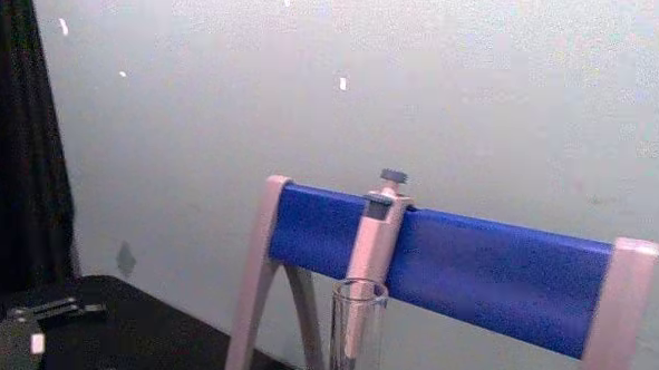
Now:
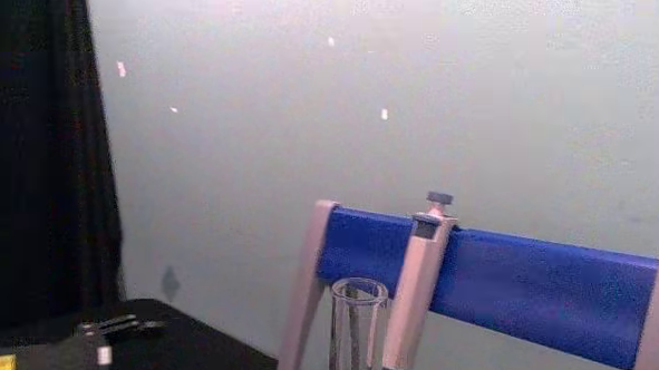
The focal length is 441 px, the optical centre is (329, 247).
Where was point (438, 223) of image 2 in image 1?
[391, 203]
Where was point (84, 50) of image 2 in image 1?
[19, 4]
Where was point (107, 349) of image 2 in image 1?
[41, 336]
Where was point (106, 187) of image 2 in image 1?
[53, 158]
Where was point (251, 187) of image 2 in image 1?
[206, 160]
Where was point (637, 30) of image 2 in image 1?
[601, 0]
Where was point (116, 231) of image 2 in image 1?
[66, 204]
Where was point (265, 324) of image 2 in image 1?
[224, 303]
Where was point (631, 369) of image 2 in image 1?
[579, 355]
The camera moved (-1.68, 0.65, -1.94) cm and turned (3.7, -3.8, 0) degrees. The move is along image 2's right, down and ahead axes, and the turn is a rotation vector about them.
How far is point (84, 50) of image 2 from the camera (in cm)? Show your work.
In image 1: (19, 4)
Lens distortion: small
With the camera's turn undone = (19, 4) rotated by (-3.7, 3.8, 0) degrees = (70, 49)
Parallax in x = 70 − 84 = -14 px
Pixels from centre = 70 − 329 = -259 px
Depth = (focal length × move right − pixels from centre × move ahead) ÷ parallax = (441 × (-1.68) − (-259) × (-1.94)) ÷ (-14) = (-740.88 − 502.46) ÷ (-14) = -1243.34 ÷ (-14) = 88.8 cm
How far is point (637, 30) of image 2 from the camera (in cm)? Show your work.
In image 1: (601, 0)
Lens distortion: small
With the camera's turn undone = (601, 0) rotated by (-3.7, 3.8, 0) degrees = (633, 26)
Parallax in x = 633 − 637 = -4 px, too small to triangulate
Estimated depth ≈ 32.9 cm
